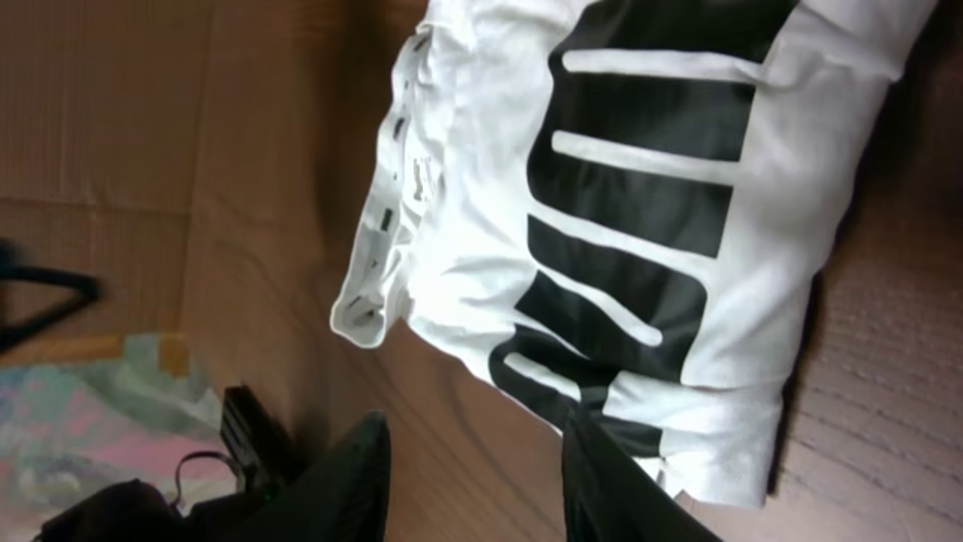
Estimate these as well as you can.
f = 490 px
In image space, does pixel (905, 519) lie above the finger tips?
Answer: no
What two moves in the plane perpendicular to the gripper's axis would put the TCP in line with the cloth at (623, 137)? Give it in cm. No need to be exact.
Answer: right by 5 / up by 4
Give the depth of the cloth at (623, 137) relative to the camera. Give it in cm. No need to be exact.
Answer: 15
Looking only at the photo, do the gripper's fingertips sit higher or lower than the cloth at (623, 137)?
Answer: lower
